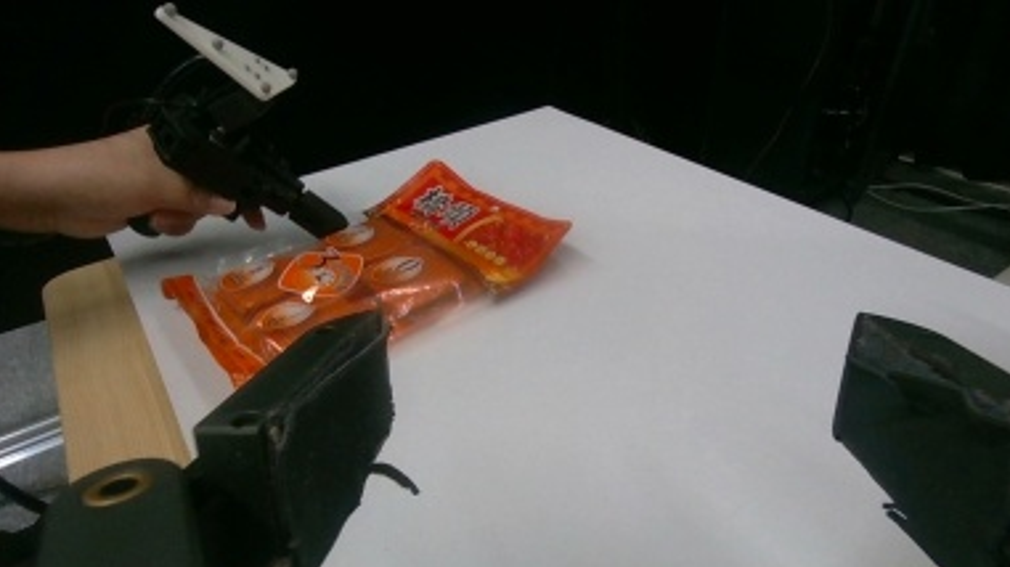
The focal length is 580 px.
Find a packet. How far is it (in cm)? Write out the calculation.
Position in the image: (446, 247)
Endpoints: (205, 342), (516, 207)
Apparent size = √((516 - 205)² + (342 - 207)²) = 339 px
Real size ≈ 23.9 cm
Depth = focal length · real size / apparent size = 580 · 23.9 / 339 = 40.9 cm
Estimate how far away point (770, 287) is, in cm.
42.1
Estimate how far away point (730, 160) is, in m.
1.620
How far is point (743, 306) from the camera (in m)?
0.404
